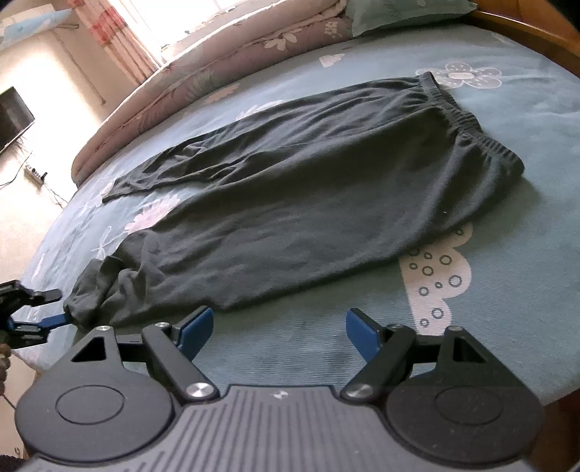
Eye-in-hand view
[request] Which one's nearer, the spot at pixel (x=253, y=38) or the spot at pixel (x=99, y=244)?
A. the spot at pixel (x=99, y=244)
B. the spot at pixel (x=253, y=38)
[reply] A.
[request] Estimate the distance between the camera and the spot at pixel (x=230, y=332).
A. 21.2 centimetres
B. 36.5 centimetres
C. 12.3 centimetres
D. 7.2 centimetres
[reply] A.
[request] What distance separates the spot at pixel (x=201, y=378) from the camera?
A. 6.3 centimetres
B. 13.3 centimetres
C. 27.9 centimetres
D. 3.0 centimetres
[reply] A.
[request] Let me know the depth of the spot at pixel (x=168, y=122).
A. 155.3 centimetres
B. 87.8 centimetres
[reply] B.
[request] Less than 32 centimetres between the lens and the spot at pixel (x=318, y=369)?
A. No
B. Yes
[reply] B.
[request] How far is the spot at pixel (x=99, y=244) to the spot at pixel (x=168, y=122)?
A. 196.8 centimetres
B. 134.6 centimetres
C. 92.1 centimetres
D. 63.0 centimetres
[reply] D.
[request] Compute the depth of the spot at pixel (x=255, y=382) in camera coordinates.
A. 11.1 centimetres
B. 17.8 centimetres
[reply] B.
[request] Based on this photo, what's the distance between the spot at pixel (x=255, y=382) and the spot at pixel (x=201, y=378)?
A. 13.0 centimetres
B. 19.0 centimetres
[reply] A.
